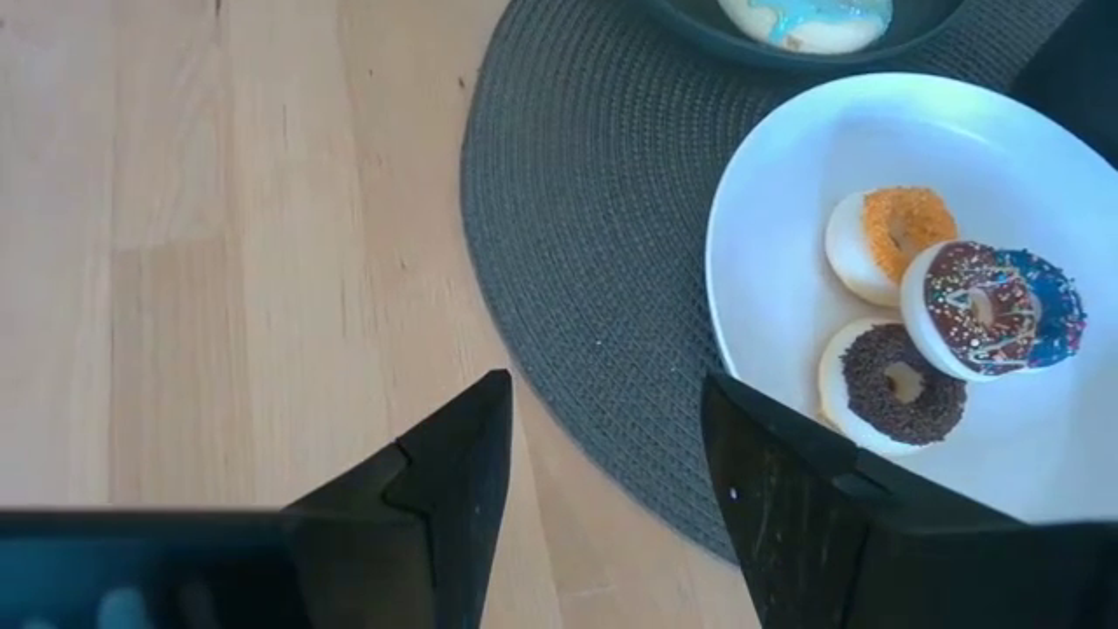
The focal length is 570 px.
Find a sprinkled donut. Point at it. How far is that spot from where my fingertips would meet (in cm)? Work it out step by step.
Where the fingertips would meet: pixel (614, 410), depth ~ 10.9 cm
Sprinkled donut: pixel (991, 304), depth ~ 18.8 cm
Ahead = object depth - fingertip depth = 18.8 - 10.9 = 7.9 cm
Right of the fingertips ~ 13.4 cm
Down from the fingertips ~ -2.1 cm
Total distance = sqrt(ahead**2 + right**2 + down**2) = sqrt(7.9**2 + 13.4**2 + (-2.1)**2) = 15.7 cm
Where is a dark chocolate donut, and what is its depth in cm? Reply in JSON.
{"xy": [917, 420], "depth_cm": 19.2}
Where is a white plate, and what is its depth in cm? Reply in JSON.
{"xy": [883, 130], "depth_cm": 25.4}
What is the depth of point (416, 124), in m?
0.242
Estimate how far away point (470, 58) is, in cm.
25.6
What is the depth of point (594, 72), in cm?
25.9
